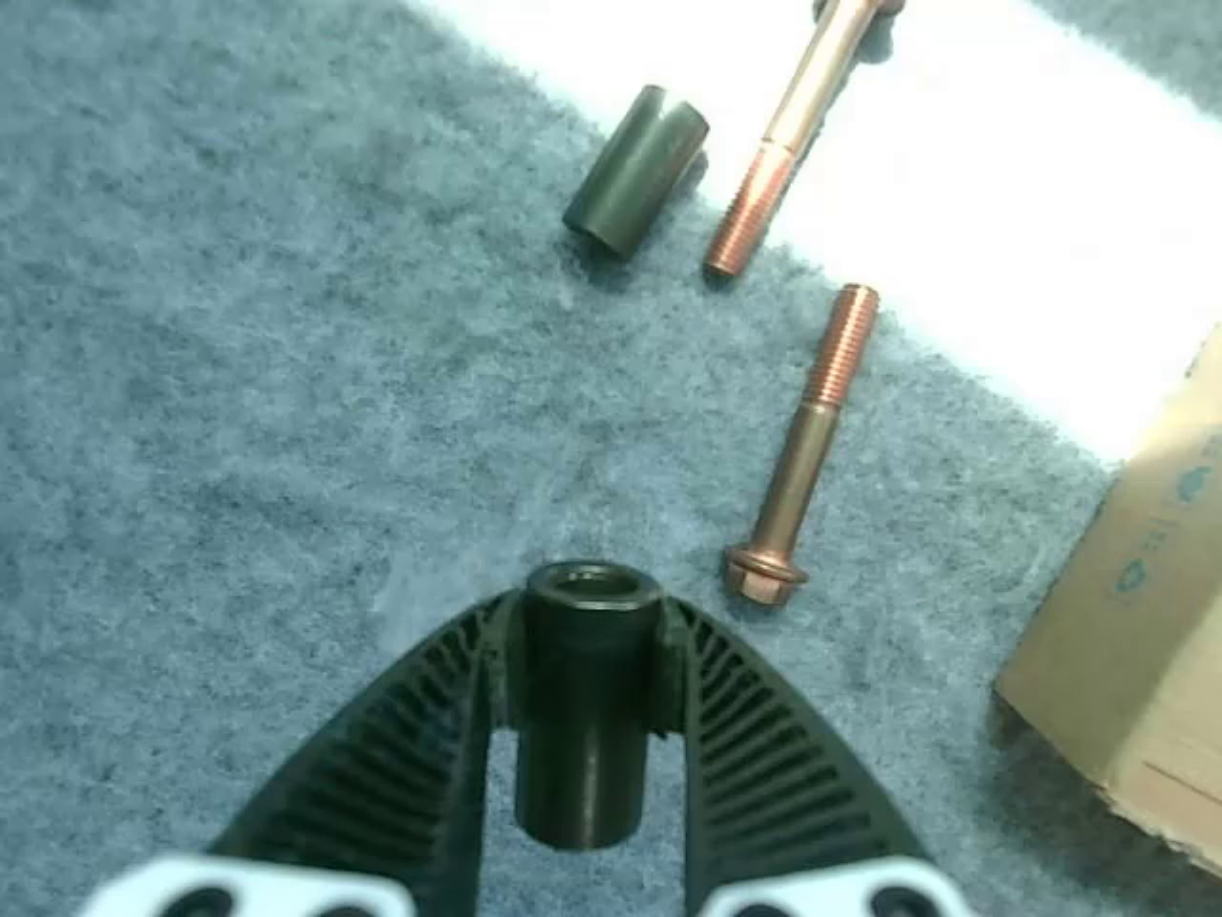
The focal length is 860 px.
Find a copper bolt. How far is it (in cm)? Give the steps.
Location: (760, 572)
Edge pixels: (752, 598), (877, 311)
Apparent size = sqrt((877 - 752)^2 + (598 - 311)^2) = 313 px
Real size: about 7.0 cm
Depth = focal length * real size / apparent size = 860 * 7.0 / 313 = 19.2 cm
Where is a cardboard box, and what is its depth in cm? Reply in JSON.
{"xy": [1114, 673], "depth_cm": 16.7}
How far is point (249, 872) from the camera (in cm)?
7.1
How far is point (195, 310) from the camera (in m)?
0.199
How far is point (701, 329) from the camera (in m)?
0.198
